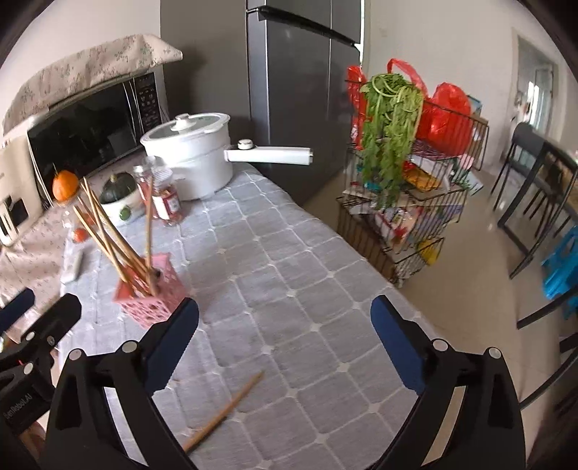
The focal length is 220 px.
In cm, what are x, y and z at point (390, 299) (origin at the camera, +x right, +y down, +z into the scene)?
(16.8, 9.6, 31.7)

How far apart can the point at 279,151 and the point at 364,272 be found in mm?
330

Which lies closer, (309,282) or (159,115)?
(309,282)

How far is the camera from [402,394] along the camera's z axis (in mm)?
204

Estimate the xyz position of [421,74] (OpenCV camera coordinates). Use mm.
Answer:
(1529, -1836, 1613)

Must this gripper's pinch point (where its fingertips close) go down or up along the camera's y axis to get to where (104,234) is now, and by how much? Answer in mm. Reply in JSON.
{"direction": "up", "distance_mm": 42}

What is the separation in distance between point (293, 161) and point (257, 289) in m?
0.31

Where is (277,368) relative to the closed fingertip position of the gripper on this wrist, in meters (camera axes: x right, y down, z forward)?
(-0.011, 0.130, 0.122)

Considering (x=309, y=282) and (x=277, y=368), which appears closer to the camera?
(x=277, y=368)

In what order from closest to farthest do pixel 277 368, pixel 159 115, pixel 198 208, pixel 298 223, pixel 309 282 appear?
pixel 277 368 < pixel 309 282 < pixel 298 223 < pixel 198 208 < pixel 159 115

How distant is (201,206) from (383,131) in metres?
0.43

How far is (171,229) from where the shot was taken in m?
0.46

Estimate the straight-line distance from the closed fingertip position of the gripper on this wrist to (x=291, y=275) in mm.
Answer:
239

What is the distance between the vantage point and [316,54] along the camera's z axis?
2.001ft

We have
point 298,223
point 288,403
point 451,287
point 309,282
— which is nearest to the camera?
point 288,403

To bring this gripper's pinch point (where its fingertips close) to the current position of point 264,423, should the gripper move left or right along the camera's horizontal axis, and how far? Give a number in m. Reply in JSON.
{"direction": "left", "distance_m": 0.025}

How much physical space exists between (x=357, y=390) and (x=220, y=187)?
528 millimetres

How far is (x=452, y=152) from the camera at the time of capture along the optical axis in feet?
1.18

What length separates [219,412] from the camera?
8.00 inches

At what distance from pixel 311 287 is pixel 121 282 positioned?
28.2cm

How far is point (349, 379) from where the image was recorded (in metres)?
0.23

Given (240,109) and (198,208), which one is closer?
(198,208)

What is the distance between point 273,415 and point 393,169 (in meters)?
0.44

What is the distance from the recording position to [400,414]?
185 millimetres

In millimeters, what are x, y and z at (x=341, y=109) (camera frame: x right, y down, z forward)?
(286, -653, 965)

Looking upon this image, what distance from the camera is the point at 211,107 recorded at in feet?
2.23

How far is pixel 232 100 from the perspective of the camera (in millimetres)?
614
